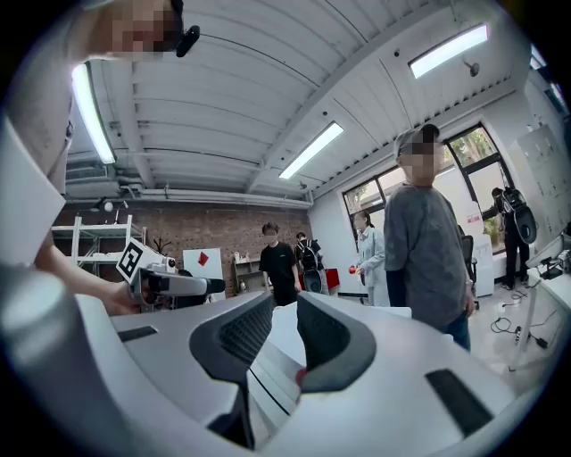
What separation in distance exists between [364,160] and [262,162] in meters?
2.226

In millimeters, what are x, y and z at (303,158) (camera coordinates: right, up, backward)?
(269, 992, -1864)

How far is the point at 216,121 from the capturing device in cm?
136.1

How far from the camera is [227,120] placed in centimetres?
138.2

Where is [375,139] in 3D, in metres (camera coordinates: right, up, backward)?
(1.694, 1.626, -2.022)

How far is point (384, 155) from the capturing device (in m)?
2.218

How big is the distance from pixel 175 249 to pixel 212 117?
2.226 m

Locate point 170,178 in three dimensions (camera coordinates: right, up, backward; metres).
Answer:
(-2.248, 0.915, -2.098)

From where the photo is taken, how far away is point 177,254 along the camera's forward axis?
2033 mm

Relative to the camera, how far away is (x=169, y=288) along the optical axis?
148mm

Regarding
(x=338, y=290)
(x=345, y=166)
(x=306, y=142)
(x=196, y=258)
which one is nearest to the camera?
(x=196, y=258)

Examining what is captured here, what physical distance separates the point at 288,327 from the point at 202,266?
1.837 metres

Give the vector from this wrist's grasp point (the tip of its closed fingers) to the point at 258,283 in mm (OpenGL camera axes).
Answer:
(-566, -1163, -2573)

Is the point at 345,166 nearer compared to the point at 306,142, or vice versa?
the point at 306,142

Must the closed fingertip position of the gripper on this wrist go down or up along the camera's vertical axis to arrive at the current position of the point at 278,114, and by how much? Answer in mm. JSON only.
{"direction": "up", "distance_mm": 1490}

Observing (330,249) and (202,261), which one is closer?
(202,261)

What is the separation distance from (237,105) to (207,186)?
1.926 m

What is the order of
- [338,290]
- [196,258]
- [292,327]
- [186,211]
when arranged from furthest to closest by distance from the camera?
[338,290] → [186,211] → [196,258] → [292,327]

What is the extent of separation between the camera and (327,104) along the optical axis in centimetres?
135.8

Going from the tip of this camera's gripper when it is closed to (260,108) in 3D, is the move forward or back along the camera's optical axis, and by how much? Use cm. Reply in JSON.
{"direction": "forward", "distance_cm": 122.6}

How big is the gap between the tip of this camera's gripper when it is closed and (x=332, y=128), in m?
1.844

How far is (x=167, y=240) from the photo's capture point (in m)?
1.999

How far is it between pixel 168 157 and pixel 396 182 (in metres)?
4.418

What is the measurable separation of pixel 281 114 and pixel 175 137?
1.486 m

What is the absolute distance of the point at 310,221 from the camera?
418.0 cm

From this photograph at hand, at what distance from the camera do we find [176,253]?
79.92 inches

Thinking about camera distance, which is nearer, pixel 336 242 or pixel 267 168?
pixel 267 168
